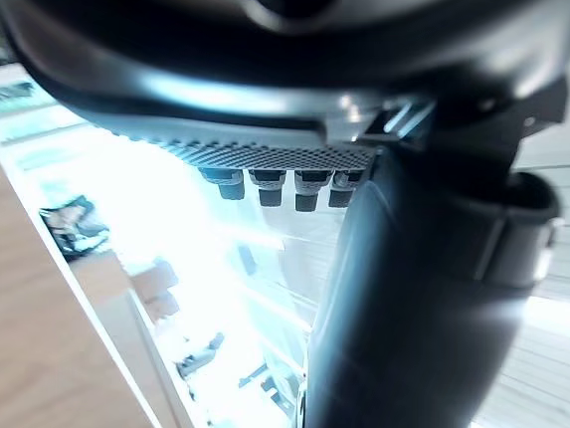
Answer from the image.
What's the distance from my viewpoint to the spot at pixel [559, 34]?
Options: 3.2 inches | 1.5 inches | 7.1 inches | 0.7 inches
1.5 inches

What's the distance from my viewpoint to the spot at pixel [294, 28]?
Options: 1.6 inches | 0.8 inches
1.6 inches

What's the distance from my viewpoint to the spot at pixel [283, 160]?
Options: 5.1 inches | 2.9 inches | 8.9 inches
2.9 inches

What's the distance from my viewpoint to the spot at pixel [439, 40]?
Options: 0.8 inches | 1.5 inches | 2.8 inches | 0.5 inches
1.5 inches

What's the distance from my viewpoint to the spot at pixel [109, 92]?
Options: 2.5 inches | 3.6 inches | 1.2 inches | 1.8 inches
1.8 inches

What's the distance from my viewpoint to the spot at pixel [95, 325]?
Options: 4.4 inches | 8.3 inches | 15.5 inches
8.3 inches

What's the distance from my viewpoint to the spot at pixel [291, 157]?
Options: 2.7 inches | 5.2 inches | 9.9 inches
2.7 inches

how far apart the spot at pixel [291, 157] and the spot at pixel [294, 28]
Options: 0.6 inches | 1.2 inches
1.2 inches

